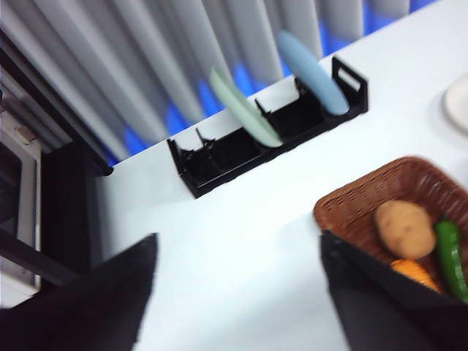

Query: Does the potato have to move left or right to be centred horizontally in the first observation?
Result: left
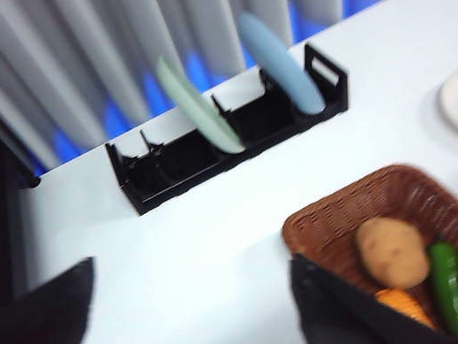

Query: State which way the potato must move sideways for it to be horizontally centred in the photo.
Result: left
